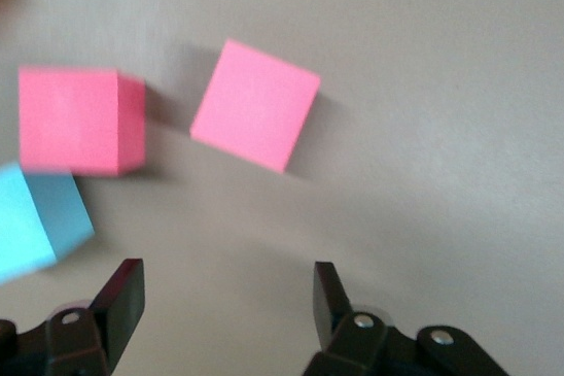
With depth held fixed, what translation aligns the gripper with the sky-blue block located at (8, 223) in cm? Roughly is fine.
left by 14 / up by 0
What's the forward offset of the sky-blue block located at (8, 223) from the fingertips along the tool axis in cm? Roughly is fine.
8
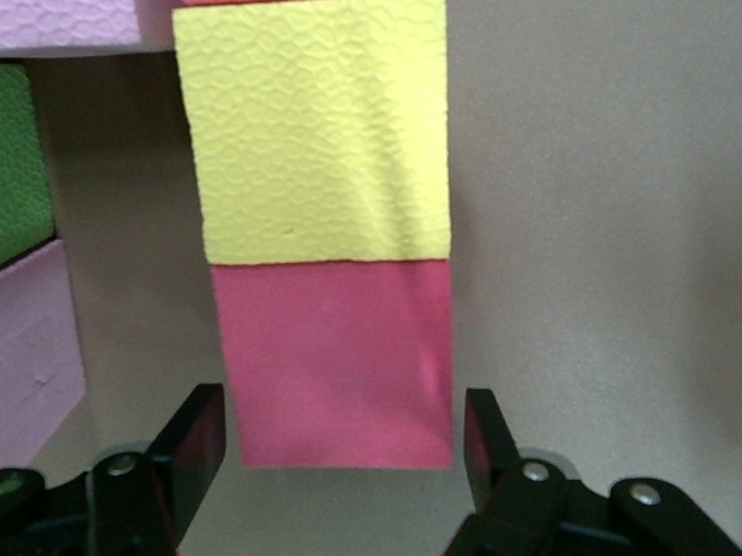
With depth held fixed, what translation aligns the gripper with the red block in cm? Roughly is fine.
left by 0 / up by 3
